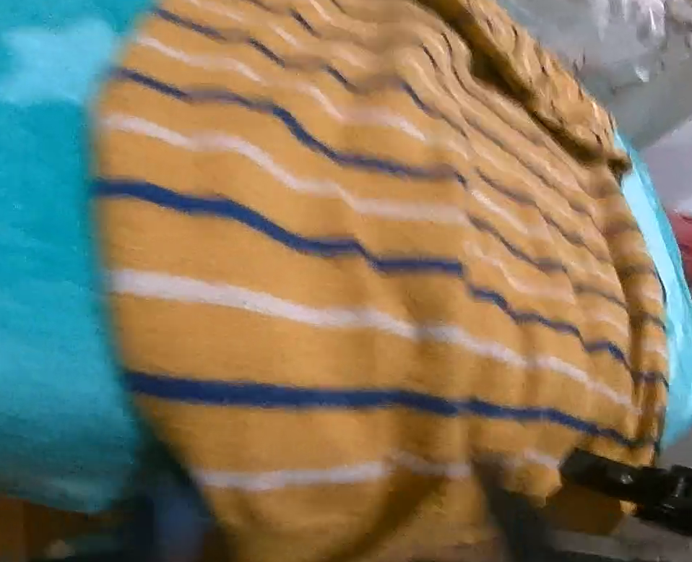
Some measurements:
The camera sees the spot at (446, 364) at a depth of 13 centimeters.
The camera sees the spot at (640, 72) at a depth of 55 centimeters.
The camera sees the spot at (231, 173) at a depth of 12 centimeters.
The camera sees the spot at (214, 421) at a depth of 10 centimeters.
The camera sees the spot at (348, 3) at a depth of 21 centimeters.
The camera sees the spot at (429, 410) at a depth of 13 centimeters.
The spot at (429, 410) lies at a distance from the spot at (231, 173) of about 9 centimeters.
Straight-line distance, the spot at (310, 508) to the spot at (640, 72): 78 centimeters.
